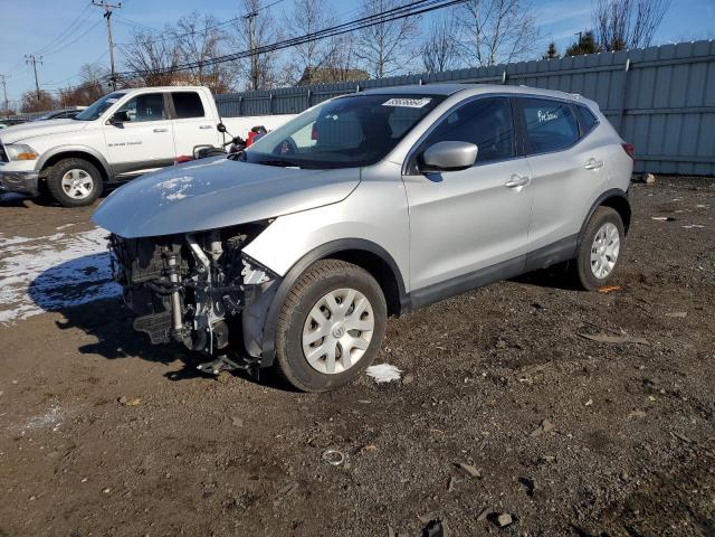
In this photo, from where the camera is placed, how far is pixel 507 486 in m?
2.56

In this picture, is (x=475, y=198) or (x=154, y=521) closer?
(x=154, y=521)

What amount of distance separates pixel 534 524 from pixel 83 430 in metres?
2.35

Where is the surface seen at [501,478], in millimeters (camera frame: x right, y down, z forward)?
(671, 979, 2619)

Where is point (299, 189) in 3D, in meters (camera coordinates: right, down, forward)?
(-0.32, -0.44, 3.16)

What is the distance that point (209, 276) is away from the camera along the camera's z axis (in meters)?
3.04

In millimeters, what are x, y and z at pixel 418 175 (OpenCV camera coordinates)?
(393, -602, 3615)

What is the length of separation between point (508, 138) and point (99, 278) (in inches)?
164

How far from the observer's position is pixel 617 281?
552 centimetres

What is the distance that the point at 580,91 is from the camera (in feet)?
42.6

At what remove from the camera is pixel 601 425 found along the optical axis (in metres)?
3.04

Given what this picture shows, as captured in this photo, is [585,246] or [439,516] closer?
[439,516]

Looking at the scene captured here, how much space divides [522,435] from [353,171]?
5.91ft

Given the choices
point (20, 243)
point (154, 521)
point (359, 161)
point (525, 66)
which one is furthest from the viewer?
point (525, 66)

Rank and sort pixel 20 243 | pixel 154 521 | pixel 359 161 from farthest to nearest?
pixel 20 243 → pixel 359 161 → pixel 154 521

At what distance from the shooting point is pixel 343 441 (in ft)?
9.60

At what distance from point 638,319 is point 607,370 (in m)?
1.11

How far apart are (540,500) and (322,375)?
4.55 feet

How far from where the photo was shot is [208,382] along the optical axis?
140 inches

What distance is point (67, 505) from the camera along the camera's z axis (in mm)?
2463

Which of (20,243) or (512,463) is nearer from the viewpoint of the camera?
(512,463)

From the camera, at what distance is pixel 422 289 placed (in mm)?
3740

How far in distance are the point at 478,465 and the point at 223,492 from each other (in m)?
1.21
